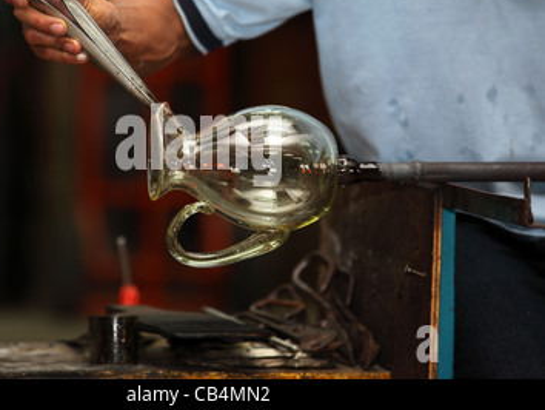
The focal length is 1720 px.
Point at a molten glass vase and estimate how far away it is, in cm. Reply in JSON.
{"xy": [244, 174], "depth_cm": 153.4}
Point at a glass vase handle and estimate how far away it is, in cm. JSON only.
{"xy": [222, 255], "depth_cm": 156.2}
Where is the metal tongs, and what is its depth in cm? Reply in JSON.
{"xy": [77, 23], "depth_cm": 159.2}
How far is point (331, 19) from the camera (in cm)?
200.0
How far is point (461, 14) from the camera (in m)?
1.90
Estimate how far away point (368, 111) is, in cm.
194.8
